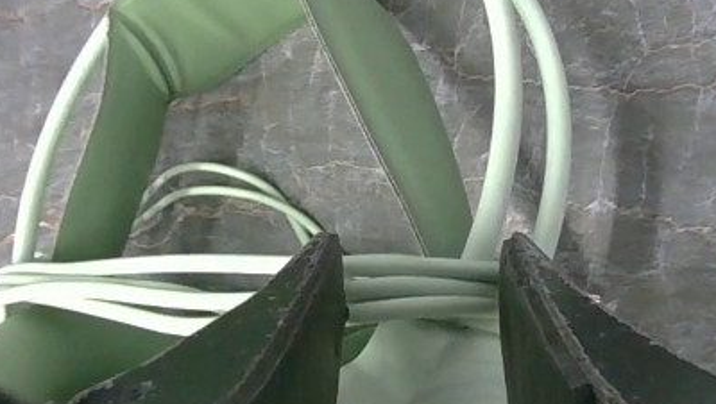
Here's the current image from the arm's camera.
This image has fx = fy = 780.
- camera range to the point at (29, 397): 0.19 m
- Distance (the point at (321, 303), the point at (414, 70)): 0.10 m
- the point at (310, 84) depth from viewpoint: 0.26 m
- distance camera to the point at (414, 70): 0.20 m
